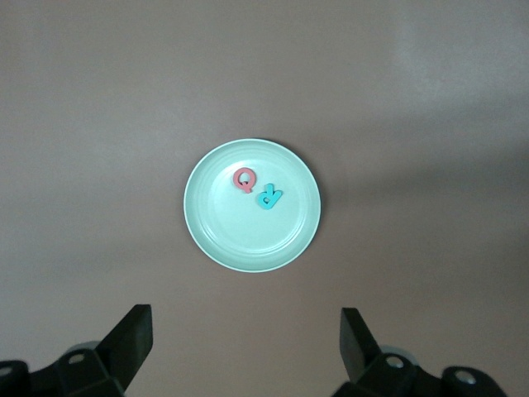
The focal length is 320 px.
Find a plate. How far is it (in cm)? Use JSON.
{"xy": [252, 204], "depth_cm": 48.6}
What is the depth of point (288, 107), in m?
0.458
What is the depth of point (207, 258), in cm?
51.3
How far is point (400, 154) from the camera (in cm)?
46.4
